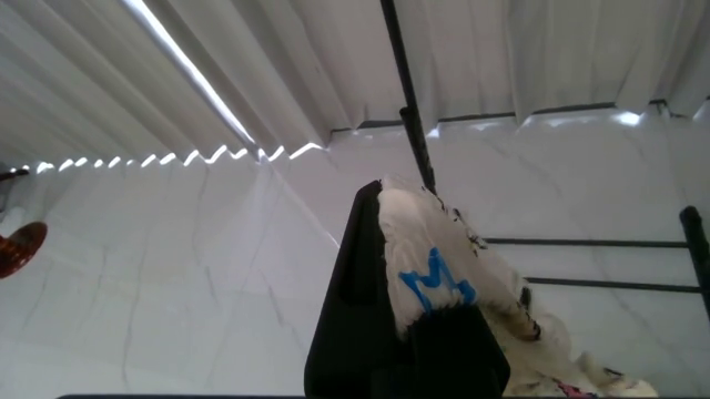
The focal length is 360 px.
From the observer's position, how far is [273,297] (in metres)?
1.486

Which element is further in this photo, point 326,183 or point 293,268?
point 326,183

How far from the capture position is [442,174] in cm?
153.1

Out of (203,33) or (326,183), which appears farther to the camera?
(326,183)

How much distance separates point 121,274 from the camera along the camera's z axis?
72.66 inches

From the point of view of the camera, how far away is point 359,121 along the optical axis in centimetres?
182.7

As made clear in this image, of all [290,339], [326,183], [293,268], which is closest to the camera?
[290,339]

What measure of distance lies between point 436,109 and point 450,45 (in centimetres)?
30.4

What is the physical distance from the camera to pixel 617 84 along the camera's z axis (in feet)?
4.437

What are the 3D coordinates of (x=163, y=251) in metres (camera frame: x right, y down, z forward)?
(-0.975, 0.254, 1.844)

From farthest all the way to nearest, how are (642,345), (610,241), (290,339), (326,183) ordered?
(326,183) > (290,339) > (610,241) > (642,345)

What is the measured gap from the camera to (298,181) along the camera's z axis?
5.913ft

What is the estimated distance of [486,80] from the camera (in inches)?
58.33

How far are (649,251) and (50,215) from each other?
3.209m

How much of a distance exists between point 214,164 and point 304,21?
1.049 m

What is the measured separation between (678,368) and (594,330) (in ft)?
0.638

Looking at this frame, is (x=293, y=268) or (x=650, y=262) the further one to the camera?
(x=293, y=268)

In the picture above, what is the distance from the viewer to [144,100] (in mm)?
1813

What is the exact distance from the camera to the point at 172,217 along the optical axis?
6.433 feet

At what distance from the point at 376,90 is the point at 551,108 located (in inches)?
29.72

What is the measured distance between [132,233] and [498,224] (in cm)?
190.4

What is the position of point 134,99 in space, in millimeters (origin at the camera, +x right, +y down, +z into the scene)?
(-1123, -532, 1832)

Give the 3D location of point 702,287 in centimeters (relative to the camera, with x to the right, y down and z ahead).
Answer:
(99.4, 24.3, 100.4)
